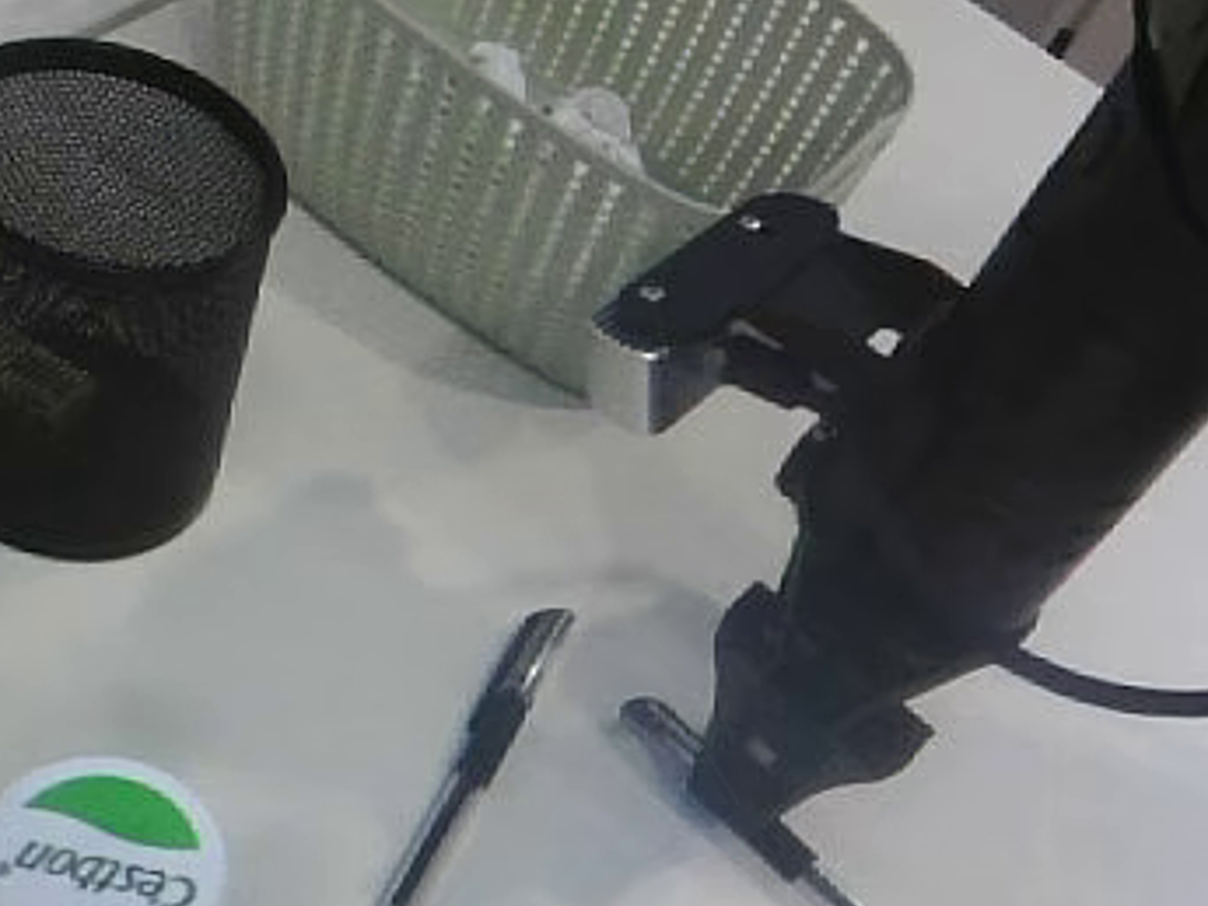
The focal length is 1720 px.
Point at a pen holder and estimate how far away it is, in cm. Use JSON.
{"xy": [89, 295], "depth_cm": 39.4}
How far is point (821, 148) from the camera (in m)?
0.61
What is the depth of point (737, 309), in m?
0.36
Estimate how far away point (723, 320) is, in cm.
36.1
